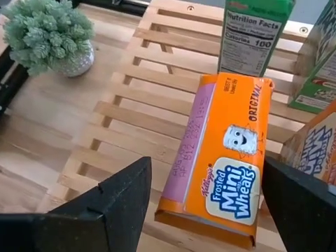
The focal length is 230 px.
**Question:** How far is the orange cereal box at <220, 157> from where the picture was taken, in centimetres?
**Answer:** It's 9.4cm away.

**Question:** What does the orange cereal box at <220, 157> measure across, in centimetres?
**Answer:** Around 3.7cm, I'd say.

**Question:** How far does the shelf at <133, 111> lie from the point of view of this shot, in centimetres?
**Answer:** It's roughly 24.6cm from the lens.

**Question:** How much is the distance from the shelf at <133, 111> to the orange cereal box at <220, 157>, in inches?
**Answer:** My estimate is 6.7in.

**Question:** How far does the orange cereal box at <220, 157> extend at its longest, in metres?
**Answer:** Looks like 0.074m.

